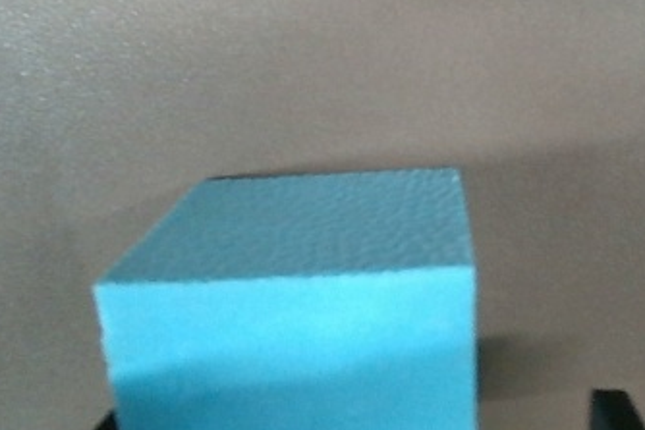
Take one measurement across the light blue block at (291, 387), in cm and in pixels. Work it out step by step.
Physical size ≈ 5.8 cm
Endpoints: (114, 394), (473, 380)
Size in the image = √((473 - 114)² + (394 - 380)²) = 359 px
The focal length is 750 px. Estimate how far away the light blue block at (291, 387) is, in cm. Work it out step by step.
Distance from the camera = focal length · physical size / size in the image = 750 · 5.8 / 359 = 12.1 cm
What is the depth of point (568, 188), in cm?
17.0
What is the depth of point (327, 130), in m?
0.166
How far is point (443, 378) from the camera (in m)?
0.118
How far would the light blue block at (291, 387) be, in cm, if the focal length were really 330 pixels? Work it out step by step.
Distance from the camera = focal length · physical size / size in the image = 330 · 5.8 / 359 = 5.3 cm
